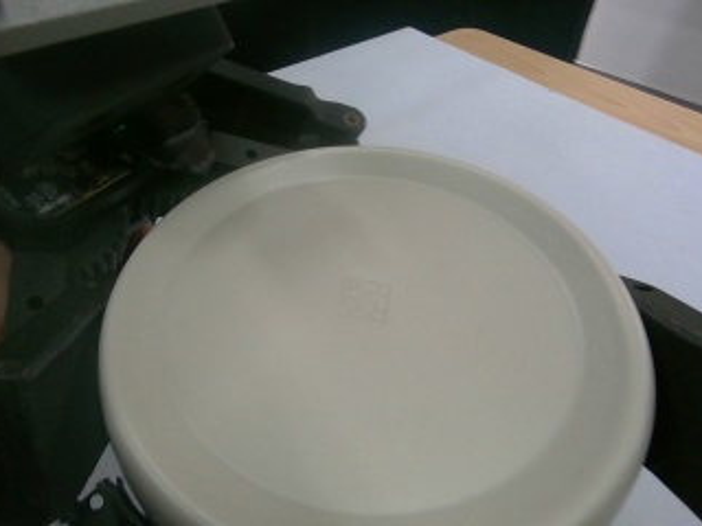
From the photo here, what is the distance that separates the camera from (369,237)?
8.3cm

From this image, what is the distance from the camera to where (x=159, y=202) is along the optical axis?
116mm

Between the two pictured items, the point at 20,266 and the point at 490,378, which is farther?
the point at 20,266

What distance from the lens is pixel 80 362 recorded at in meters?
0.068

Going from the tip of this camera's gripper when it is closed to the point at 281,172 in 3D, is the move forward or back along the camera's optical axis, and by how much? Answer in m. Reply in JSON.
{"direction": "back", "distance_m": 0.024}

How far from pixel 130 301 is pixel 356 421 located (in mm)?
38

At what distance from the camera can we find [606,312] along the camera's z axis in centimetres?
7.6

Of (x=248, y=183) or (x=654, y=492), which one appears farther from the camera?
(x=654, y=492)

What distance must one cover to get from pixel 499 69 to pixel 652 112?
0.458ft

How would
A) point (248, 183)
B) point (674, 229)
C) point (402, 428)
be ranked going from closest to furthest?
1. point (402, 428)
2. point (248, 183)
3. point (674, 229)

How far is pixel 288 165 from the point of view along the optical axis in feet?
0.293

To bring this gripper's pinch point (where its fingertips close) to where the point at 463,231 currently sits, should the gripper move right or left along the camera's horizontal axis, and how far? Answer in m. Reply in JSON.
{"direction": "right", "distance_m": 0.020}

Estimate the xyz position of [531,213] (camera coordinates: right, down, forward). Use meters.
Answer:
(0.032, -0.009, 0.088)

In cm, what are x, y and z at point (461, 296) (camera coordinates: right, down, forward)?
(1.7, 0.5, 7.8)

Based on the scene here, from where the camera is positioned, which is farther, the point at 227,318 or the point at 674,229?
the point at 674,229

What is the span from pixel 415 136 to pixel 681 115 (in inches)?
9.55

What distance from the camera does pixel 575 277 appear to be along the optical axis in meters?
0.081

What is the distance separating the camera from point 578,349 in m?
0.073

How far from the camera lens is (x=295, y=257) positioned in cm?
8.0

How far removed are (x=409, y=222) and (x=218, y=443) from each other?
4.8 cm

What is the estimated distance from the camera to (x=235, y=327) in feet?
0.233

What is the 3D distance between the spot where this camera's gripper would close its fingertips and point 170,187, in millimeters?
52

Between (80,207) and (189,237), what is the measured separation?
0.131ft

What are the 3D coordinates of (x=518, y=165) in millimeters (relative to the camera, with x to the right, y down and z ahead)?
(126, -74, 372)

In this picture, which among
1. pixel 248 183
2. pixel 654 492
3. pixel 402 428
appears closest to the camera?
pixel 402 428

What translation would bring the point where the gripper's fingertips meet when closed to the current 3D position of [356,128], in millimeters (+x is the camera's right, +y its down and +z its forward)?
(2, -48, 33)

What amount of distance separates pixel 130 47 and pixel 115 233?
0.144ft
